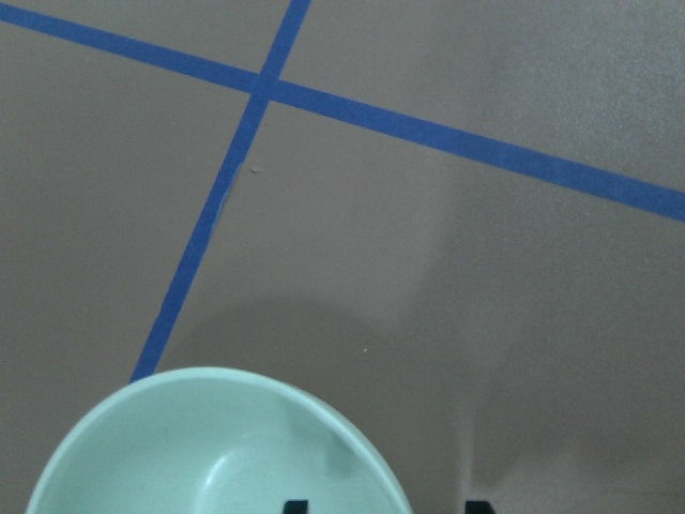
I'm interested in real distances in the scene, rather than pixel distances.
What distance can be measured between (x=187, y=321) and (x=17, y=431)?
0.10 m

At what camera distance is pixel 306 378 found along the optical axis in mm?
202

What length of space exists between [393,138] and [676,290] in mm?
119

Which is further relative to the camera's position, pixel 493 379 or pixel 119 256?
pixel 119 256

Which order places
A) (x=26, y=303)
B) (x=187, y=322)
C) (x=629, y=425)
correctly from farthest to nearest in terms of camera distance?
1. (x=26, y=303)
2. (x=187, y=322)
3. (x=629, y=425)

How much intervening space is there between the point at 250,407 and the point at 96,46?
0.20 m

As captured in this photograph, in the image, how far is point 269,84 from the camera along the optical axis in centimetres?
22.6

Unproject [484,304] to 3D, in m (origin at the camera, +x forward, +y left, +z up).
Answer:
(0.188, -0.054, -0.019)

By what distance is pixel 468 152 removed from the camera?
197 mm

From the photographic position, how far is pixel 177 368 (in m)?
0.22

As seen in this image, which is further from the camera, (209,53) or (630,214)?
(209,53)

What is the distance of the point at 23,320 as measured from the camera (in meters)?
0.24

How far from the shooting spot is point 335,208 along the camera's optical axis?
0.686ft

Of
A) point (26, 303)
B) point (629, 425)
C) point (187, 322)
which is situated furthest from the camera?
point (26, 303)

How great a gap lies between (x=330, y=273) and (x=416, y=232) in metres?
0.04

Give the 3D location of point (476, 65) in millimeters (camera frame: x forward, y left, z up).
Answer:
(201, -55, 77)

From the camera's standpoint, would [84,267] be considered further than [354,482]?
Yes

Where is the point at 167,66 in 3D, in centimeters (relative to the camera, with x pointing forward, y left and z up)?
(24.3, 8.6, 9.3)

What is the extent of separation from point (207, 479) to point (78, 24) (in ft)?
0.78

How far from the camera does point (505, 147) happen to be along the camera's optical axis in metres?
0.19

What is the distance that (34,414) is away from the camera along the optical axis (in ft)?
0.77

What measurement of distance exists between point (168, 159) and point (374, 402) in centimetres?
14.6

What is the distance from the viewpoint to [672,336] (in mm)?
171
